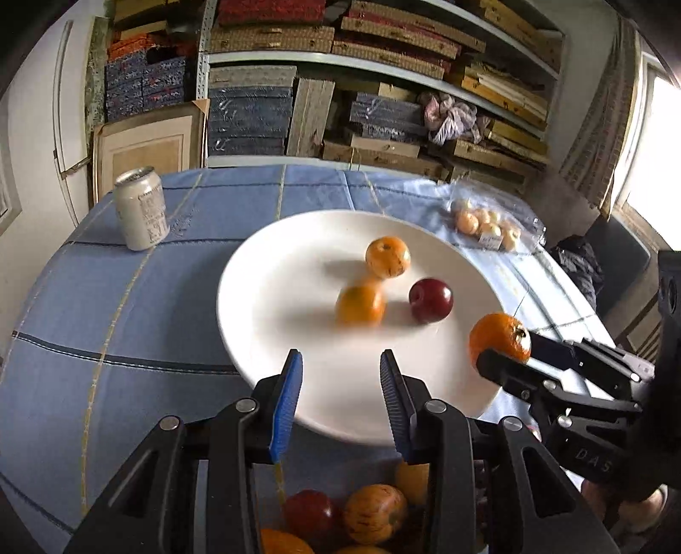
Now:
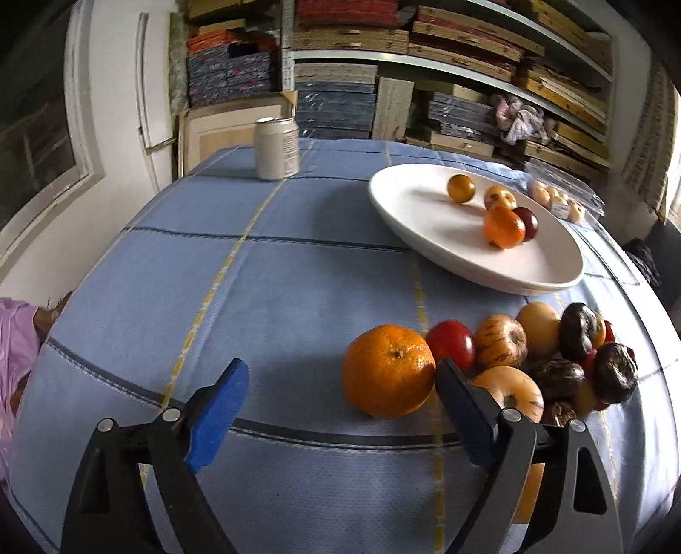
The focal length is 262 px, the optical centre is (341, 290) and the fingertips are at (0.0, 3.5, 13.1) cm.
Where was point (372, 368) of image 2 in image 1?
out of view
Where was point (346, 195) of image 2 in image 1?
[210, 270]
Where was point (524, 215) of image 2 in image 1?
[431, 290]
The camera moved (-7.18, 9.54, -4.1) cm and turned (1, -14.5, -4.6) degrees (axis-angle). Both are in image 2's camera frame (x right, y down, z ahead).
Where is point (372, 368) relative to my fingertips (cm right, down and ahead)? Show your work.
Same point in image 1: out of view, so can't triangulate
Depth ≈ 10.7 cm
Right of the camera = (x - centre x) * depth / focal length = (372 - 341) * 10.7 / 262 = 1.3 cm
Down from the camera = (y - centre y) * depth / focal length = (368 - 290) * 10.7 / 262 = 3.2 cm
Offset = (right, down, depth) - fingertips = (1.3, 3.2, 10.7) - (0.0, 3.5, 13.1) = (1.3, -0.3, -2.4) cm
If I closed now, would that point be between the fingertips? yes
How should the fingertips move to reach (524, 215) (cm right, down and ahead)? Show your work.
Same point in image 1: (431, 290)
Lens distortion: too large to triangulate
Depth ≈ 22.8 cm
Right of the camera ≈ 20.0 cm
Down from the camera ≈ -8.2 cm
Offset = (right, down, depth) - fingertips = (20.0, -8.2, 22.8) - (0.0, 3.5, 13.1) = (20.0, -11.7, 9.7) cm
If I closed now, would that point be between the fingertips? no
